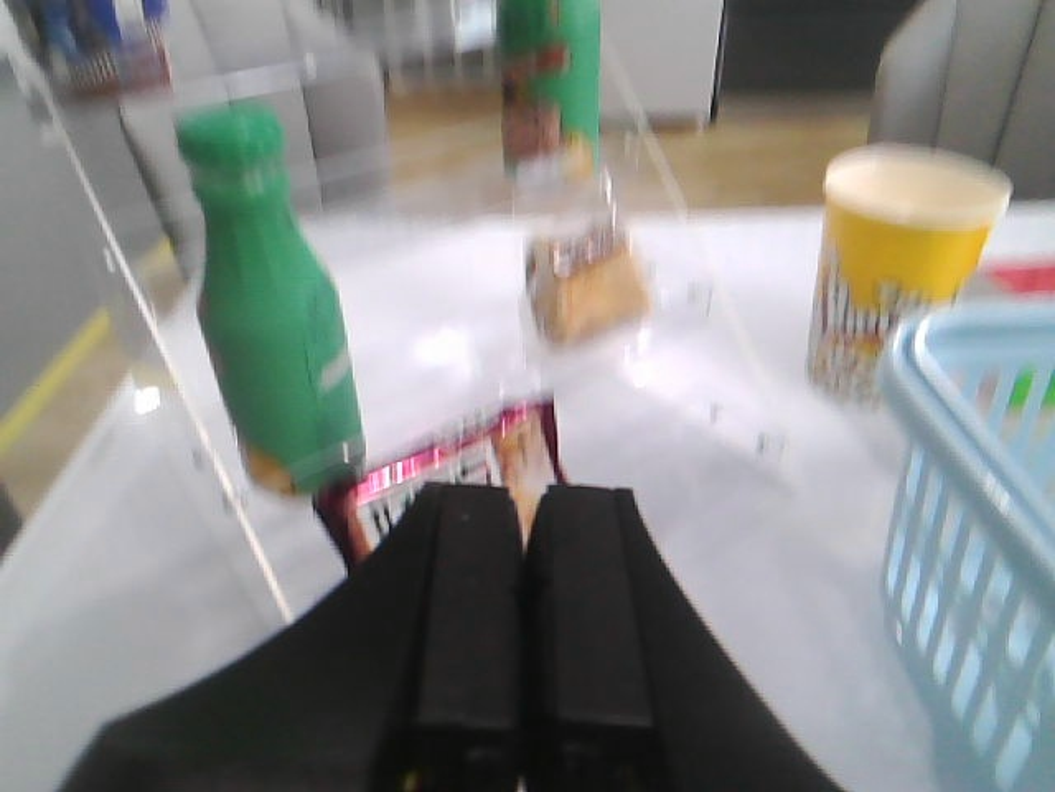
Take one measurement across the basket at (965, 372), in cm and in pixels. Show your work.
True size ≈ 21.8 cm
Opposite edges: (967, 307), (967, 754)
Size in the image = 754 − 307 = 447 px
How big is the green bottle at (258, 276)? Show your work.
True size ≈ 18.8 cm
Opposite edges: (208, 109), (321, 483)
Size in the image = √((321 − 208)² + (483 − 109)²) = 391 px
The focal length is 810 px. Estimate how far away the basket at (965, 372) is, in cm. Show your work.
Depth = focal length × true size / size in the image = 810 × 21.8 / 447 = 39.5 cm
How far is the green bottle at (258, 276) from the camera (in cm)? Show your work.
Depth = focal length × true size / size in the image = 810 × 18.8 / 391 = 38.9 cm
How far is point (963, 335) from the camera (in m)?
0.411
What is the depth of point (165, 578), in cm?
52.1
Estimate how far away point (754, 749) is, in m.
0.069
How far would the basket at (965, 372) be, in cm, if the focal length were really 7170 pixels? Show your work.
Depth = focal length × true size / size in the image = 7170 × 21.8 / 447 = 349.7 cm
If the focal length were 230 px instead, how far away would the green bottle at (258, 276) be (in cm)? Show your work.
Depth = focal length × true size / size in the image = 230 × 18.8 / 391 = 11.1 cm
